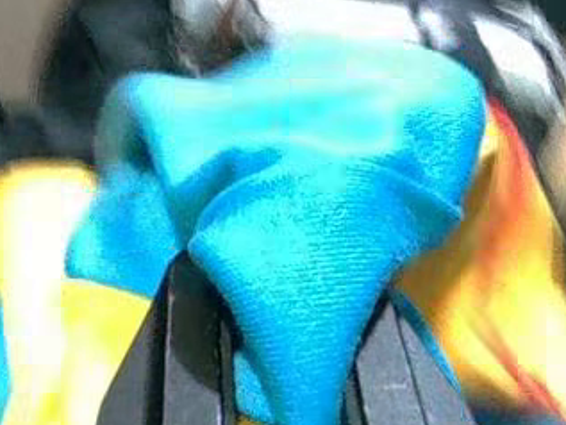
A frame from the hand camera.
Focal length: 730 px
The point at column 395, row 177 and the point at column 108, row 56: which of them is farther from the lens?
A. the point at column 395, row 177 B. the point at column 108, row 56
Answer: B. the point at column 108, row 56
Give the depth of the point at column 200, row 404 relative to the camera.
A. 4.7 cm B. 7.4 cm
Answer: B. 7.4 cm
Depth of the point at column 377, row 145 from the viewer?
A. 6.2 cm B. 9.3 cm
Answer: B. 9.3 cm
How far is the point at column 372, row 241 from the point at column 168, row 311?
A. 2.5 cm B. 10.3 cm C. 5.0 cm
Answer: A. 2.5 cm
